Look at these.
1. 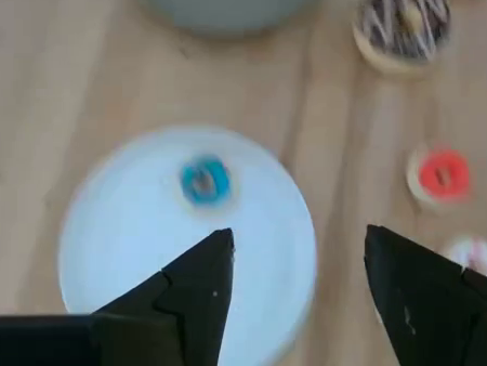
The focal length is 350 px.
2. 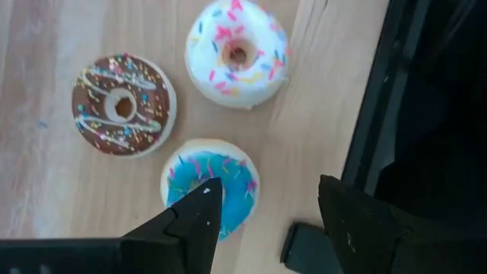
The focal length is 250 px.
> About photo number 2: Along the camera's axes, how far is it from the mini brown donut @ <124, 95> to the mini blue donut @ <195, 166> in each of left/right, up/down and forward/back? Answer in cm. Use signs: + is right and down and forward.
[3.4, 3.4, 0.1]
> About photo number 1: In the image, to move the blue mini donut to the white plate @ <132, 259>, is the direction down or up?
down
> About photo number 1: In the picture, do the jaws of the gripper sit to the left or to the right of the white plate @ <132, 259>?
right
